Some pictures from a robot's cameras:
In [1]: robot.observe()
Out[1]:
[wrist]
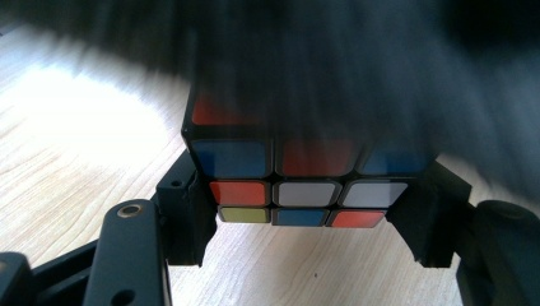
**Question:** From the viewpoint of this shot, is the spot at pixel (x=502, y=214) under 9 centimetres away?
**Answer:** yes

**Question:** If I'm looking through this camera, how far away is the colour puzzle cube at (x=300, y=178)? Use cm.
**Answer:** about 8.1 centimetres

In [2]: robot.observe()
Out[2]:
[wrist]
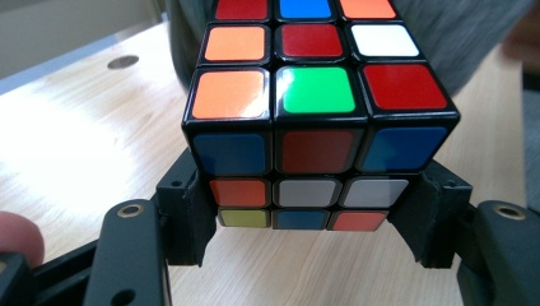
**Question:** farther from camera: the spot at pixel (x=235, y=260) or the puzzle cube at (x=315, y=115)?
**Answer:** the spot at pixel (x=235, y=260)

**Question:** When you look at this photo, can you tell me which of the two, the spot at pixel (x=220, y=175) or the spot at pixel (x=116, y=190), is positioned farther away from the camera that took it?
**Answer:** the spot at pixel (x=116, y=190)

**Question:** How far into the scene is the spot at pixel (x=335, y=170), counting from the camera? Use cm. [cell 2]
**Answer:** about 7.7 centimetres

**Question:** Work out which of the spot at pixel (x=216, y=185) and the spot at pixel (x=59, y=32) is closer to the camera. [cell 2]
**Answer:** the spot at pixel (x=216, y=185)

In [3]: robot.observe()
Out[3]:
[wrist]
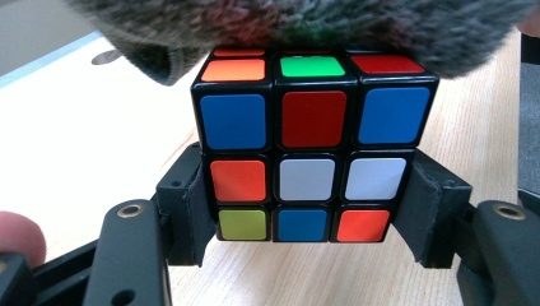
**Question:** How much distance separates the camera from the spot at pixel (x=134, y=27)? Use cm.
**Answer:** about 8.1 centimetres

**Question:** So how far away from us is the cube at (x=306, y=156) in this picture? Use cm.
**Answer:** about 7.9 centimetres

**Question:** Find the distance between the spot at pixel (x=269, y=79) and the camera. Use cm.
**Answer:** about 6.8 centimetres

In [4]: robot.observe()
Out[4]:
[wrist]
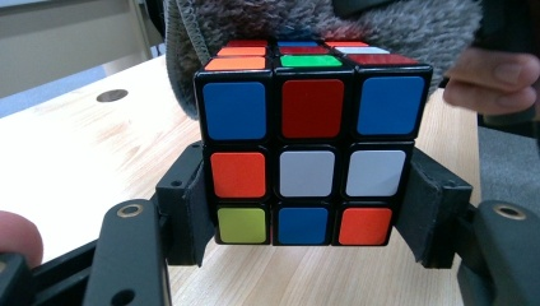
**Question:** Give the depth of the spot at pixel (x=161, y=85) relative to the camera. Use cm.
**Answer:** about 48.0 centimetres

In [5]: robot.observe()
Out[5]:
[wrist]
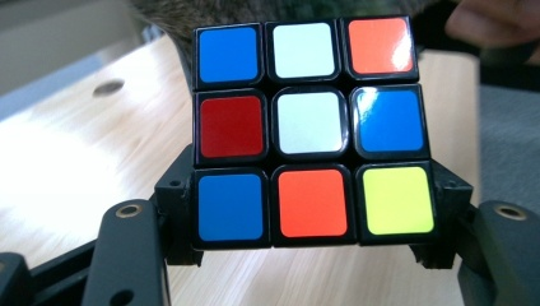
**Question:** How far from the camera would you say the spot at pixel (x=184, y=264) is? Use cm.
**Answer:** about 8.0 centimetres

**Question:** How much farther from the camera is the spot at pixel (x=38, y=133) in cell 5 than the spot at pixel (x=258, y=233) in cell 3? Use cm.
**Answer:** 28.0 centimetres

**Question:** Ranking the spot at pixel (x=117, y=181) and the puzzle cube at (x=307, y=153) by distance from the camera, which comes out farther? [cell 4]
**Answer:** the spot at pixel (x=117, y=181)

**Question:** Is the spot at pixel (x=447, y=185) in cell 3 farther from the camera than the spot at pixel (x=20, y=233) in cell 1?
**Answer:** no

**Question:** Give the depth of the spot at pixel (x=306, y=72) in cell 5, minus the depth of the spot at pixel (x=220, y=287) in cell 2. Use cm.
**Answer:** -9.2 centimetres

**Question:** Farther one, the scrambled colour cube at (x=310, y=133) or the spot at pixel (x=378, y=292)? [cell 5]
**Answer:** the spot at pixel (x=378, y=292)

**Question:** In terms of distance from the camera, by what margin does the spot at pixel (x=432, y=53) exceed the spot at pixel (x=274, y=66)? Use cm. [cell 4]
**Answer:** about 4.3 centimetres

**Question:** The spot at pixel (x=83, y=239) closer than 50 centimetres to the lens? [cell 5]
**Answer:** yes

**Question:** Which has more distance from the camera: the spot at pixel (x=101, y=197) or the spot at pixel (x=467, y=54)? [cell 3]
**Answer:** the spot at pixel (x=101, y=197)

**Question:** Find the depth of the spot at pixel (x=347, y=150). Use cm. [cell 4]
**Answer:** about 7.9 centimetres

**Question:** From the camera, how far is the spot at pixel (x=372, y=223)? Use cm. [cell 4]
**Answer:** about 8.9 centimetres

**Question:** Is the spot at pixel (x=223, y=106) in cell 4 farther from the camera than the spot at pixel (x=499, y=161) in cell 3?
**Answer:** no

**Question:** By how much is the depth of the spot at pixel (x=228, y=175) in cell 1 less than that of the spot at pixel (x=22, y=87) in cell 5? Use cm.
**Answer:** 121.8 centimetres

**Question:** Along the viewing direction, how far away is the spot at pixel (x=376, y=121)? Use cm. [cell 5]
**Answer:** about 7.7 centimetres

